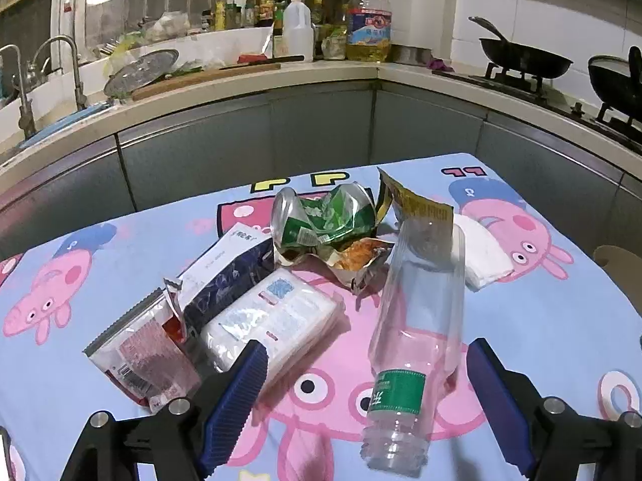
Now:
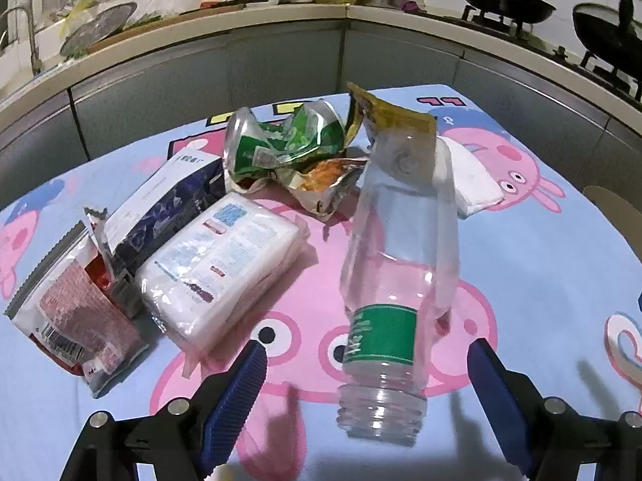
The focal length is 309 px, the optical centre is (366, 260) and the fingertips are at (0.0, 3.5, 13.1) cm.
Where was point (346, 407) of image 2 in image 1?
[368, 443]
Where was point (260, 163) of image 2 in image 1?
[304, 241]
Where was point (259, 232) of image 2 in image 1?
[305, 306]
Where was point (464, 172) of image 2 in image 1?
[479, 248]
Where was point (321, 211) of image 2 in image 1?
[354, 287]
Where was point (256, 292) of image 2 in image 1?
[301, 353]
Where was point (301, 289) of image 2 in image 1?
[336, 351]
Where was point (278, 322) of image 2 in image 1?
[317, 377]
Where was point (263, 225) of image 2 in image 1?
[308, 300]
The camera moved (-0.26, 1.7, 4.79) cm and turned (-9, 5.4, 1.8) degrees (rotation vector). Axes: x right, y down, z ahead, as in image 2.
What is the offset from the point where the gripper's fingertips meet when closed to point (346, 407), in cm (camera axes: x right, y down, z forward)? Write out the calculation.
Same point in image 1: (368, 443)
Lens distortion: too large to triangulate
Estimated depth ≈ 12.1 cm
Right of the camera ≈ -0.8 cm
Down from the camera ≈ 6.3 cm
Offset = (right, down, depth) - fingertips = (-0.8, 6.3, 12.1) - (0.0, 3.5, 13.1) = (-0.8, 2.8, -1.0) cm
Between the fingers? no
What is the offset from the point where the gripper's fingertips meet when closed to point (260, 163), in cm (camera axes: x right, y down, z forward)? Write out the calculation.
Same point in image 1: (304, 241)
Lens distortion: too large to triangulate
Estimated depth ≈ 22.3 cm
Right of the camera ≈ -8.3 cm
Down from the camera ≈ -7.7 cm
Offset = (right, down, depth) - fingertips = (-8.3, -7.7, 22.3) - (0.0, 3.5, 13.1) = (-8.3, -11.2, 9.2) cm
Between the fingers? no
